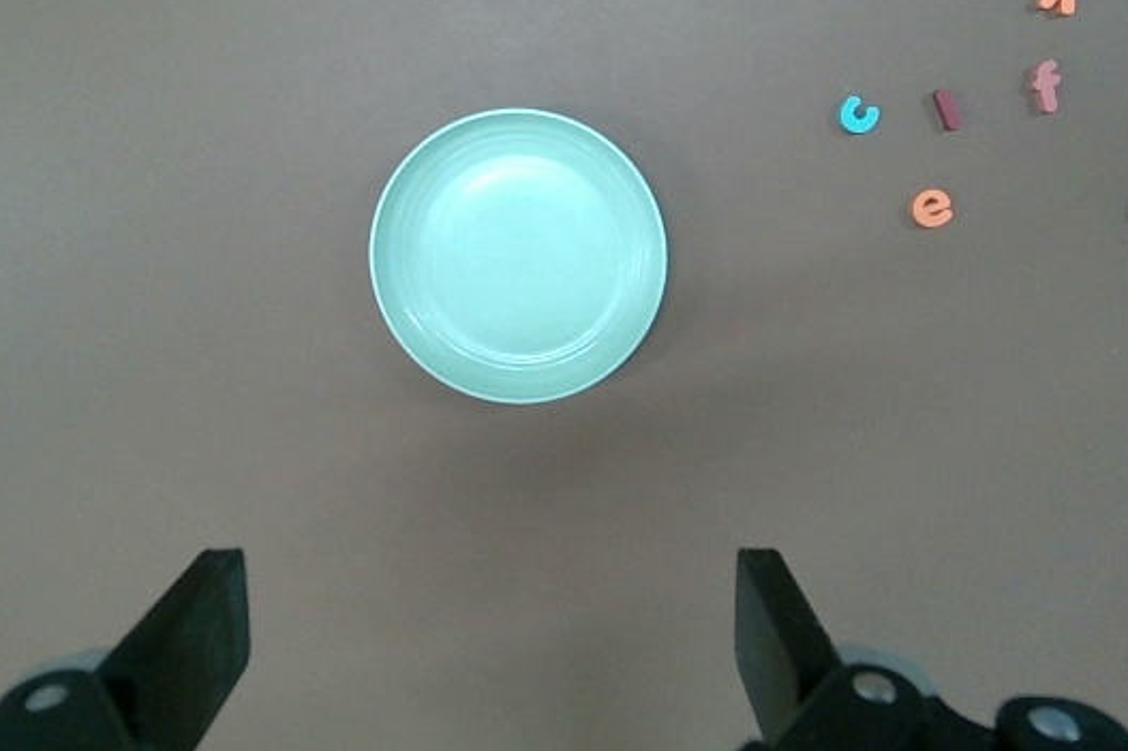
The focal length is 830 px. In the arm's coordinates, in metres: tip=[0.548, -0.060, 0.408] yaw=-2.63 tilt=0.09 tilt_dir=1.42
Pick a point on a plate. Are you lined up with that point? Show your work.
Plate: pixel (519, 244)
Where the gripper would land: (564, 250)
Error right in the image ≈ -0.031 m
Error up in the image ≈ 0.004 m
Image right, in the arm's axes = (cos(yaw), sin(yaw)) = (cos(-2.63), sin(-2.63)) = (-0.872, -0.490)
Image up, in the arm's axes = (-sin(yaw), cos(yaw)) = (0.490, -0.872)
Move = error right × image right + error up × image up = -0.031 × (-0.872, -0.490) + 0.004 × (0.490, -0.872) = (0.029, 0.012) m
Target = tip + move = (0.548, -0.060) + (0.029, 0.012) = (0.577, -0.048) m
Length of the move = √(0.029² + 0.012²) = 0.031 m
Lined up (within 0.02 m)? 0.031 ≥ 0.02, so no
